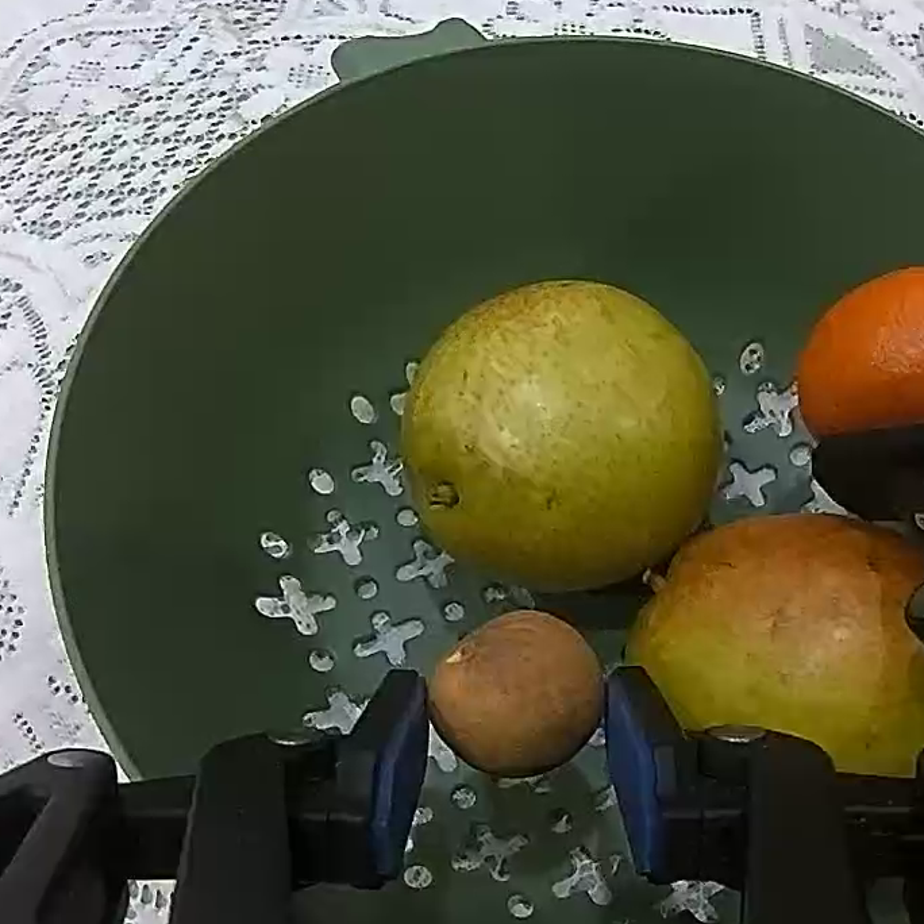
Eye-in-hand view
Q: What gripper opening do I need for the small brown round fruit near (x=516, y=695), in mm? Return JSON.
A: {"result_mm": 26}
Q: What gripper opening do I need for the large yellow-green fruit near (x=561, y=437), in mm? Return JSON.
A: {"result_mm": 62}
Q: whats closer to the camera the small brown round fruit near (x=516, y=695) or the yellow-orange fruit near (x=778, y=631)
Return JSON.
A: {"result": "small brown round fruit"}
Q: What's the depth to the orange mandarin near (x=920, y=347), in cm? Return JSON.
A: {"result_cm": 16.6}
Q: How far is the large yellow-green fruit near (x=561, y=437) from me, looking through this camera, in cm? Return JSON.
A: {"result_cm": 18.0}
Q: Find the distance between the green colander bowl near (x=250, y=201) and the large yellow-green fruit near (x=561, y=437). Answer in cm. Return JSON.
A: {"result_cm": 7.7}
